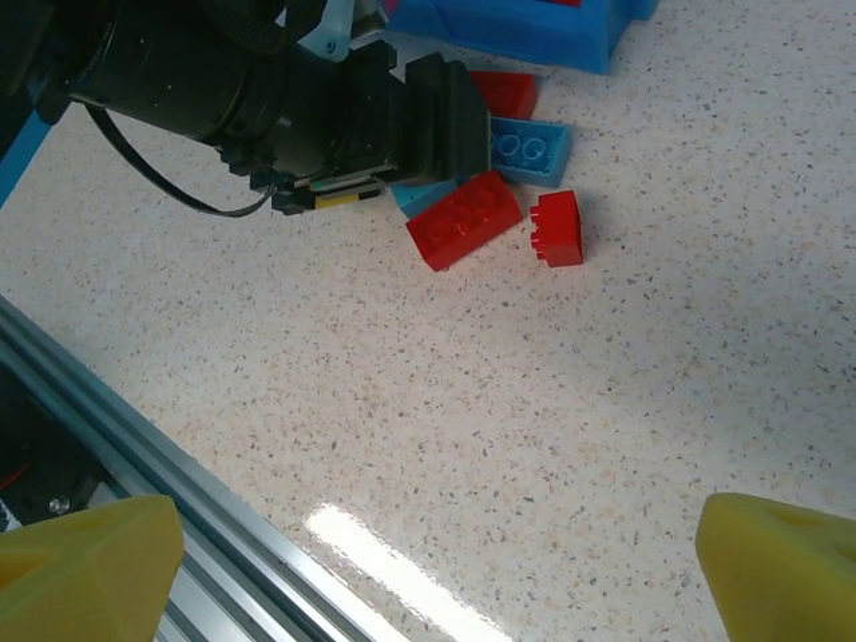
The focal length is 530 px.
**What's the approach distance from the fingertips to the red plastic brick near (479, 210) in millimeters? Tell me briefly.**
Around 240 mm to go.

**Give the depth of the small red lego near (510, 94) relative to the camera. Give it in millimeters. Tell me briefly.**
Depth: 328 mm.

**how much do we translate the arm in the plane normal to the approach direction to target the small red lego near (510, 94)
Give it in millimeters. Tell me briefly.**
Just 48 mm to the right and 58 mm up.

**Which way is the red plastic brick near (479, 210), left or right of the gripper jaws? Answer in a sentence.**
For the red plastic brick near (479, 210), it's right.

